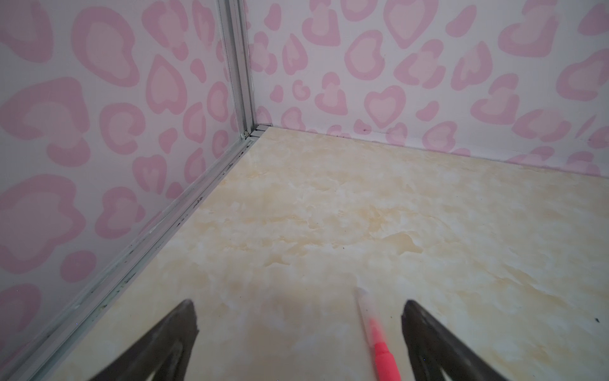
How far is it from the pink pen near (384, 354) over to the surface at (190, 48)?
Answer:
43.7 cm.
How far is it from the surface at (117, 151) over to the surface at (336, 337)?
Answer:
31.6 cm.
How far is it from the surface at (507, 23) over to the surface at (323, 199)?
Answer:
35.3 cm.
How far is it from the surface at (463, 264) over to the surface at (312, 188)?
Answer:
19.7 cm.
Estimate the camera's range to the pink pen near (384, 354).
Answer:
16.3 cm.
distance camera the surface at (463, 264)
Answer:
23.0 cm.
